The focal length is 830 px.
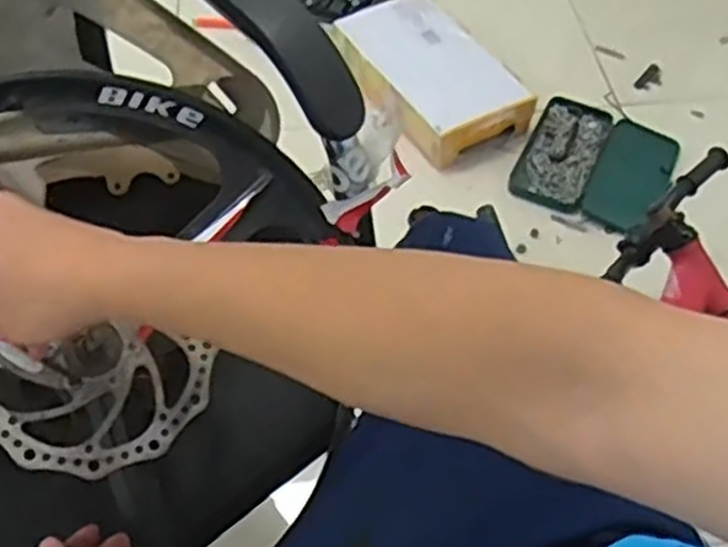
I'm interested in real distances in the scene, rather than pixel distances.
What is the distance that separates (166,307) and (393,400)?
11.9 centimetres

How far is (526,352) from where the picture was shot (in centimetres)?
29.6

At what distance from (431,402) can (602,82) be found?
1.381 metres

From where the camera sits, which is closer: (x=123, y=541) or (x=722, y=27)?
(x=123, y=541)

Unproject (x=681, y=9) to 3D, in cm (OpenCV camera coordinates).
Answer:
(63.4, -52.6, 165.4)

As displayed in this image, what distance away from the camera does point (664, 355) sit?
260 millimetres

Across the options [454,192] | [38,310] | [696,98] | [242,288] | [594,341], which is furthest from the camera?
[696,98]

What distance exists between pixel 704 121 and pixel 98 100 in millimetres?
1244

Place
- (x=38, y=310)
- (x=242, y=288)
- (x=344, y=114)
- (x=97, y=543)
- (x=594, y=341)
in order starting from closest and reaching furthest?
(x=594, y=341)
(x=242, y=288)
(x=38, y=310)
(x=97, y=543)
(x=344, y=114)

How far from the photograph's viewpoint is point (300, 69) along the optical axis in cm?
58.2

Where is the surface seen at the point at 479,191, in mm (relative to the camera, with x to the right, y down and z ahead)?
(192, -137, 1384)

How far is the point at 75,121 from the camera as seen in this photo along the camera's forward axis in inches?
24.94

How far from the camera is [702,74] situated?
157.0 cm

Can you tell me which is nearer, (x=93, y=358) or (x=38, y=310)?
(x=38, y=310)

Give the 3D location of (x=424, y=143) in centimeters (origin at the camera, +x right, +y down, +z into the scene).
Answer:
(10.2, -22.0, 140.6)

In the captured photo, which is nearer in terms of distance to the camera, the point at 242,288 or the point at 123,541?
the point at 242,288

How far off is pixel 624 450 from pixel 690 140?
4.526 ft

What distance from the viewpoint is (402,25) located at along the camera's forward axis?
1487mm

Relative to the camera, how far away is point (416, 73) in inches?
57.66

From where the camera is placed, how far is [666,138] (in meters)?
1.485

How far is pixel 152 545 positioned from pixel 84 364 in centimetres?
13.1

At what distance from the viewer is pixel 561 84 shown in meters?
1.634

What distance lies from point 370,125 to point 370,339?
323mm
